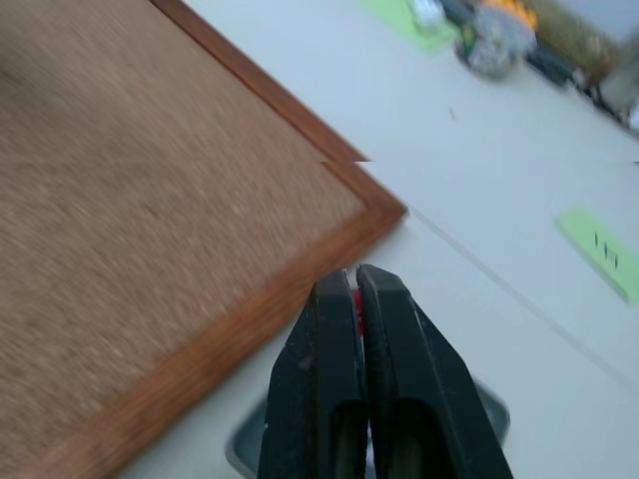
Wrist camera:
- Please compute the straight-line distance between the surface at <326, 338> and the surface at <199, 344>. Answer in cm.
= 8.0
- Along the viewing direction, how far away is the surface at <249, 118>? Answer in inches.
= 8.2
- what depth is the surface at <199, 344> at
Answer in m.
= 0.135
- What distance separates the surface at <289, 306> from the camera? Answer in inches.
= 6.1
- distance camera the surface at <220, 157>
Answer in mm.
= 187
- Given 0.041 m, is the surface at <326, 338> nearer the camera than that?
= Nope
